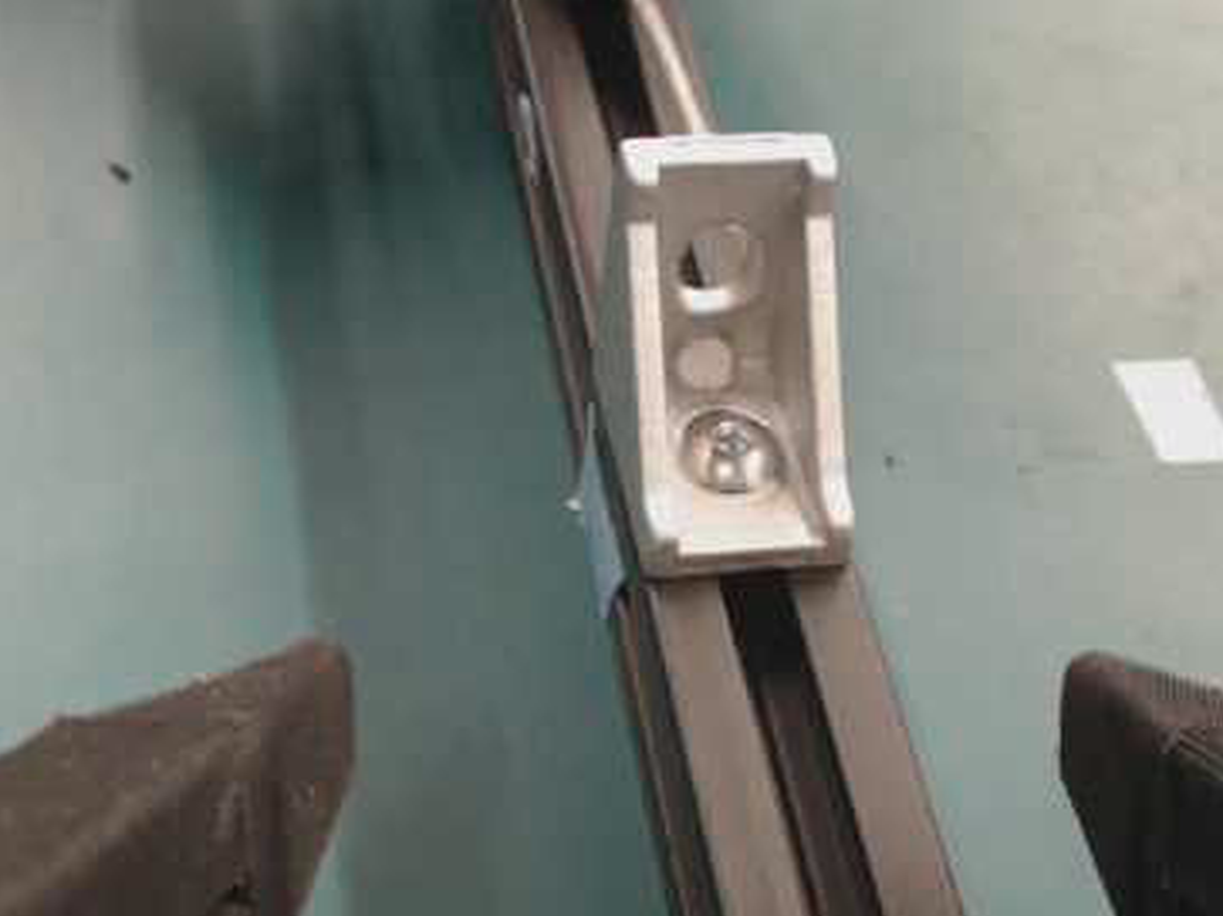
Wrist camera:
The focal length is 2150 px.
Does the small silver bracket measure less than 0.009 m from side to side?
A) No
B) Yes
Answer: A
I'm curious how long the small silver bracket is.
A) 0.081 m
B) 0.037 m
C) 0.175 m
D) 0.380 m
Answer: B
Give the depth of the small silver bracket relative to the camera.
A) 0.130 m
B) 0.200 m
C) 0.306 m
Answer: B
